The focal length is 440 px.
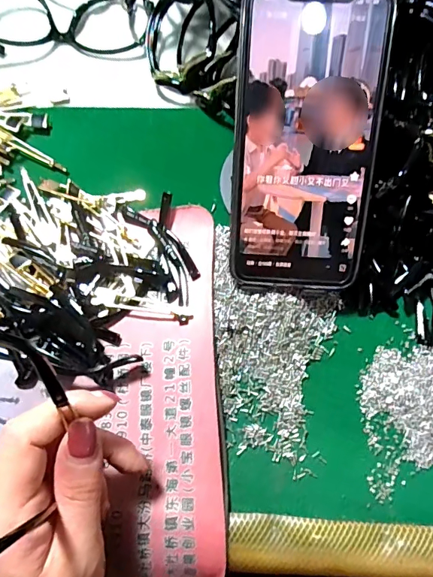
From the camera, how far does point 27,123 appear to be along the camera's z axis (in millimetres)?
341

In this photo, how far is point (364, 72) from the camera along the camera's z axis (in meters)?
0.242

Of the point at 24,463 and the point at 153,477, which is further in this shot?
the point at 153,477

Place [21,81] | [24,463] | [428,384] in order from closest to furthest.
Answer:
[24,463] < [428,384] < [21,81]

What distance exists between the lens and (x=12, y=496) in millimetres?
183

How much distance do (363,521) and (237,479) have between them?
7.7 cm

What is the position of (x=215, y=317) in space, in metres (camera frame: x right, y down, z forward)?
(-0.001, 0.019, 0.277)

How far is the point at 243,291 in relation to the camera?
277 mm

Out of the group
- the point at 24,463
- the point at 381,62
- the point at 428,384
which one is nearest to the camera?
the point at 24,463

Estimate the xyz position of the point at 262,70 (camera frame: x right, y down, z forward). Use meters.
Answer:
(0.025, -0.116, 0.246)

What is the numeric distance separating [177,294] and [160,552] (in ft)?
0.507

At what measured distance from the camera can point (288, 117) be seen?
0.823 feet

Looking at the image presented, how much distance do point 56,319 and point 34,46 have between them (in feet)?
0.771

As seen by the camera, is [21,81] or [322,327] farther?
[21,81]

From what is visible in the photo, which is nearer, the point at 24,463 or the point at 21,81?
the point at 24,463

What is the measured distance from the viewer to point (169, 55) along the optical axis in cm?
37.0

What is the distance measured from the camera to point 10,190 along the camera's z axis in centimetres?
32.5

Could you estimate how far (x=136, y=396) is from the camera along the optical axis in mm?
273

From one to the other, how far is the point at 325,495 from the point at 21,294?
0.229 m

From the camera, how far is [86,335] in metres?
0.281

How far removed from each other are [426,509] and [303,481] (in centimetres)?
7.4

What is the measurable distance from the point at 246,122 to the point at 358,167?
0.223ft

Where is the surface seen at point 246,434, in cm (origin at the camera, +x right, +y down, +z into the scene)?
(1.9, 9.0, 26.4)
